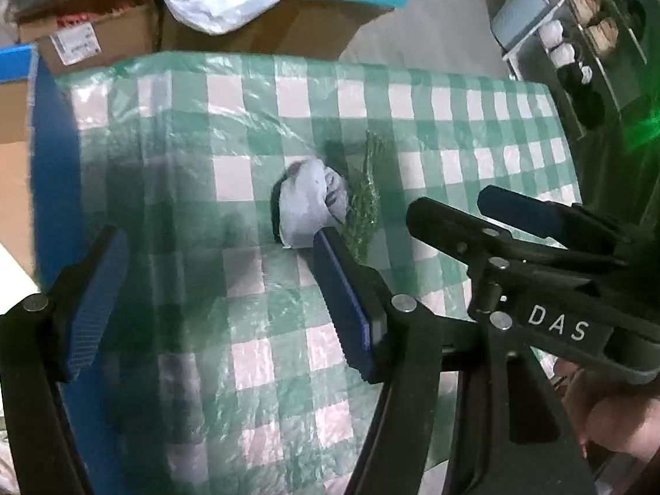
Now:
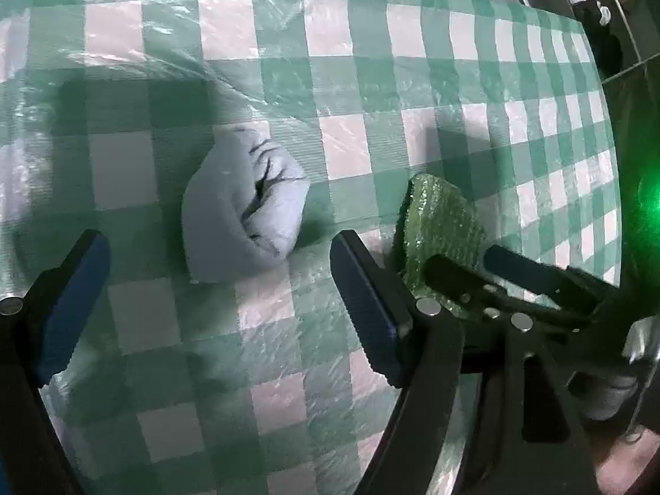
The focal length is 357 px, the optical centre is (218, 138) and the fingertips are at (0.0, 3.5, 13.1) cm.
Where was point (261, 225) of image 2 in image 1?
[337, 215]
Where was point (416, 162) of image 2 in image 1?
[407, 187]
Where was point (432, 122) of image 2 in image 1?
[418, 162]
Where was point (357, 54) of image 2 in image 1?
[369, 116]
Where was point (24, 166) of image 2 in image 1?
[174, 170]
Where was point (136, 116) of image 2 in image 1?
[240, 146]
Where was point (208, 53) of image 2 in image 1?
[281, 112]
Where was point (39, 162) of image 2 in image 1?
[182, 169]
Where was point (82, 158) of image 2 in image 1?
[209, 169]
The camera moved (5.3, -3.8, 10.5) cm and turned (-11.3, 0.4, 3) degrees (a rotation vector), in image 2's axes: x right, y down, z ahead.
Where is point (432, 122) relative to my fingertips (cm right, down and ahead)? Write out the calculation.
Same point in image 1: (418, 162)
Lens distortion: too large to triangulate
Depth by eye ≈ 20.2 cm
Right of the camera ≈ 14.0 cm
Down from the camera ≈ -1.0 cm
Offset = (right, down, depth) − fingertips = (14.0, -1.0, 20.2) − (0.0, 3.5, 13.1) = (14.0, -4.5, 7.1) cm
Between the fingers? no
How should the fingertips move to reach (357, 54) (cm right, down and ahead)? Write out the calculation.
Same point in image 1: (369, 116)
Lens distortion: too large to triangulate
Depth by eye ≈ 19.6 cm
Right of the camera ≈ 8.3 cm
Down from the camera ≈ -5.0 cm
Offset = (right, down, depth) − fingertips = (8.3, -5.0, 19.6) − (0.0, 3.5, 13.1) = (8.3, -8.5, 6.5) cm
Between the fingers? no
